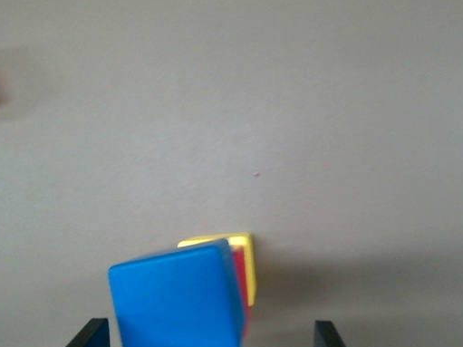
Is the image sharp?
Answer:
No, it looks somewhat soft and blurry.
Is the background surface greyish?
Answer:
Yes, it's greyish.
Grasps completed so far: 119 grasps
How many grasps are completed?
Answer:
So far, 119 grasps have been completed.
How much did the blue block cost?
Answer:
I can't tell its price from the photo.
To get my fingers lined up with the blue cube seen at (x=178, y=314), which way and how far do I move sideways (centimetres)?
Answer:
1.4 to the left
